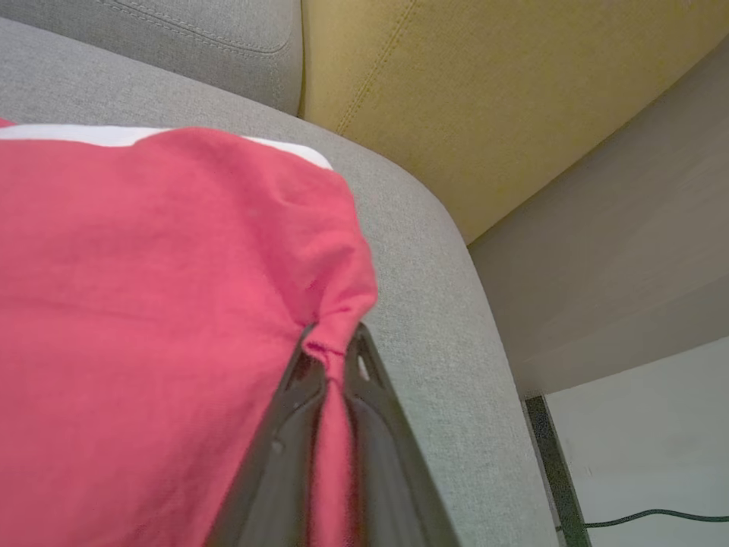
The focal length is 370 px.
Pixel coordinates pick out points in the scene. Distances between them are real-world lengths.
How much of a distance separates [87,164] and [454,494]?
21.9 cm

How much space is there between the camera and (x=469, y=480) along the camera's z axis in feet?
0.62

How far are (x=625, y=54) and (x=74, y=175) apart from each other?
43.8cm

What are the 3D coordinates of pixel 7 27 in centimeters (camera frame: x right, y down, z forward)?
(-20.4, -14.2, 19.6)

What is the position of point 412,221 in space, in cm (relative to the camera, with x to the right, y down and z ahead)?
(3.8, -4.1, 30.6)

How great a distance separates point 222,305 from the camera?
0.14 m

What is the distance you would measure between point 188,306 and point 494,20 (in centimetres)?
33.1

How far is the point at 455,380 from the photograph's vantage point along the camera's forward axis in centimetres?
22.3

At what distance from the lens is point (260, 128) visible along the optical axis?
0.28m

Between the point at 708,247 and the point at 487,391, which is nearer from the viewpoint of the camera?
the point at 487,391

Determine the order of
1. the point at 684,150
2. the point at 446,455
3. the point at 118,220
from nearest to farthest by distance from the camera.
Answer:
the point at 118,220 → the point at 446,455 → the point at 684,150

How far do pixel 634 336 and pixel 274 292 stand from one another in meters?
0.50

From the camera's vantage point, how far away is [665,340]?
503mm

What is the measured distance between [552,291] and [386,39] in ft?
1.17

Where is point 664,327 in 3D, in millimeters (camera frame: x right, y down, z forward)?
(352, 63, 458)

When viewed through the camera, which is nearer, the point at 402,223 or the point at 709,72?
the point at 402,223

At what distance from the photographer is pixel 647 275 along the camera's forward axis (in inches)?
16.45

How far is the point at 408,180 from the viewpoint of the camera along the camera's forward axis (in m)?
0.35

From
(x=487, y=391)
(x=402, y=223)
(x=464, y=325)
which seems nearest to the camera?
(x=487, y=391)

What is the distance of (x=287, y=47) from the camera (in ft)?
1.35

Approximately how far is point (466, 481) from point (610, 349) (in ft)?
1.38

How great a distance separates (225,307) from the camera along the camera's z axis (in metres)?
0.14

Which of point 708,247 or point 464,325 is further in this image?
point 708,247
